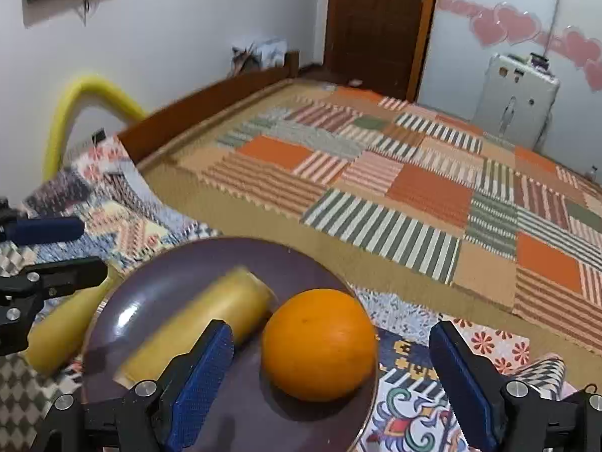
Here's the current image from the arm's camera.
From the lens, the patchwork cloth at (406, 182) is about 67.4 centimeters away.
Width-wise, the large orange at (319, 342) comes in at 6.0 centimeters.
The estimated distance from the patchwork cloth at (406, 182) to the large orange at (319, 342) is 59.1 centimeters.
